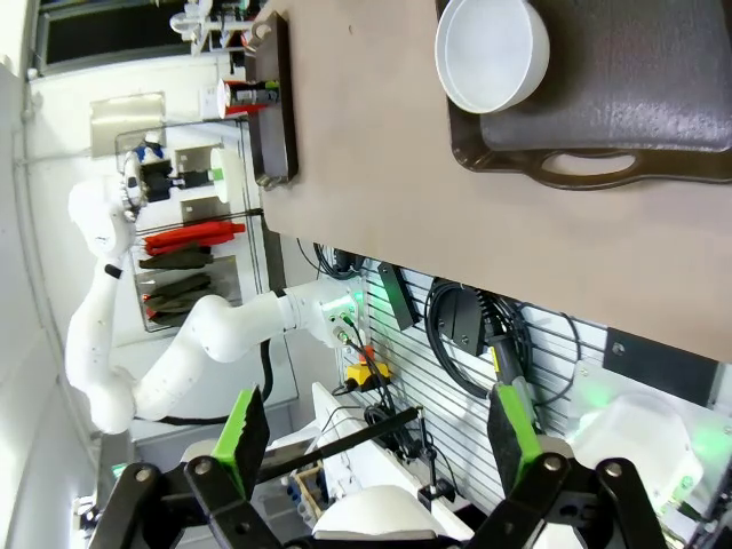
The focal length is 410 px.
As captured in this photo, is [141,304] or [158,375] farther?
[141,304]

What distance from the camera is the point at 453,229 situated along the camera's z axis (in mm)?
457

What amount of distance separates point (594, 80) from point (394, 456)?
3.066 ft

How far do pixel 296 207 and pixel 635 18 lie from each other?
0.767 meters

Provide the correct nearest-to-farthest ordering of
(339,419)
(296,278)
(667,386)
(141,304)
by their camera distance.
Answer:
(667,386)
(339,419)
(141,304)
(296,278)

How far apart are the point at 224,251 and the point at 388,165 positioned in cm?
399.2

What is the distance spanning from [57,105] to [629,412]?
165.97 inches

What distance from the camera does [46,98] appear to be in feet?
8.641

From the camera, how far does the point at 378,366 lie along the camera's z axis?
974mm

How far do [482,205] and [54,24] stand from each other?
427.8cm

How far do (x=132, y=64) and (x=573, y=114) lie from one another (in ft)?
13.005

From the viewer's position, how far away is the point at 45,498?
2190 millimetres

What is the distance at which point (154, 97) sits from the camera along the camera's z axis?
3.164m

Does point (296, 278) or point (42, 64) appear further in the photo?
point (296, 278)

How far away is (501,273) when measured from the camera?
405mm

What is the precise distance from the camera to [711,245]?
8.25 inches

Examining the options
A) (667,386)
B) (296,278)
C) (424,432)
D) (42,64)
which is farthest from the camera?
(296,278)

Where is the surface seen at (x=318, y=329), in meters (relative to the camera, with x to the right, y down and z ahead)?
(-0.119, 0.115, 1.011)

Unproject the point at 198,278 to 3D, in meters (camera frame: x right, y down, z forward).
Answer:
(-1.758, -0.051, 4.088)

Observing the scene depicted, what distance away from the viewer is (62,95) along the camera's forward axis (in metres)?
2.707

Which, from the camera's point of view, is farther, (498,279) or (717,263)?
(498,279)

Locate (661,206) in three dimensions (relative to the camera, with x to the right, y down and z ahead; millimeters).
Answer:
(210, -55, 240)

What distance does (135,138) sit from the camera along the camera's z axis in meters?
3.197
